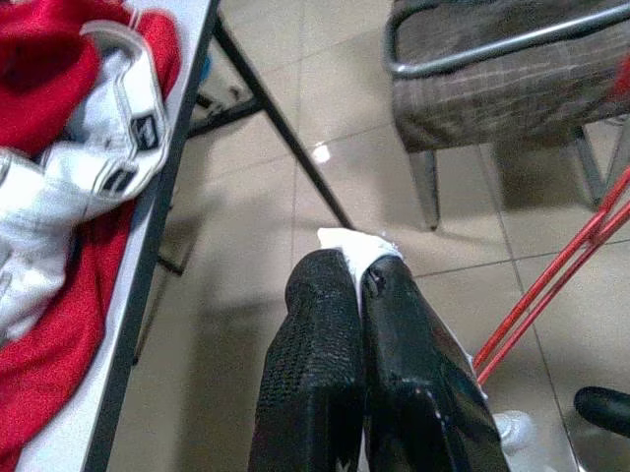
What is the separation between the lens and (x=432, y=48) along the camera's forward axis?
2.394 ft

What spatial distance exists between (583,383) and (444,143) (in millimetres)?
525

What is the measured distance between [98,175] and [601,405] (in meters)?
0.83

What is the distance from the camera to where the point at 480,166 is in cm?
105.5

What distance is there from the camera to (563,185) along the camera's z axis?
0.94m

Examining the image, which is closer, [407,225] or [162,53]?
[162,53]

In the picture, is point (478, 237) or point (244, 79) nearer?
point (244, 79)

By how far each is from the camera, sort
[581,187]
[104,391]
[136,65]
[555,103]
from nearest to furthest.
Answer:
[104,391] → [136,65] → [555,103] → [581,187]

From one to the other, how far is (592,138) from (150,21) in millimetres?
1005

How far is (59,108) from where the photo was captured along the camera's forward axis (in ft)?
1.07

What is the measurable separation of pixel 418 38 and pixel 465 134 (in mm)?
205

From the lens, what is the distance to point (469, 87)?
663 mm

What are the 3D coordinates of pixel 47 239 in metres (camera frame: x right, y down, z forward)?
(-0.186, 0.000, 0.271)

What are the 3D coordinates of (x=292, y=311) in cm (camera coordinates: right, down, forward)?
(-0.4, 1.3, 6.9)

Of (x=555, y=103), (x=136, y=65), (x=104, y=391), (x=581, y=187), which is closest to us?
(x=104, y=391)

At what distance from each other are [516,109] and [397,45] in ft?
0.84

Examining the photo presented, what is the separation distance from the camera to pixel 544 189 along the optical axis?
95.6cm

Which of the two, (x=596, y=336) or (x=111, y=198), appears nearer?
(x=111, y=198)

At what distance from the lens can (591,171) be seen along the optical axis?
2.901ft

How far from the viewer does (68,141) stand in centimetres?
34.6

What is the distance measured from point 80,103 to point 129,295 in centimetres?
18.8

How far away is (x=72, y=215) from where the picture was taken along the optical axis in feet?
0.88

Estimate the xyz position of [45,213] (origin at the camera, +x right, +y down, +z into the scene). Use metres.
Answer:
(-0.181, -0.017, 0.261)
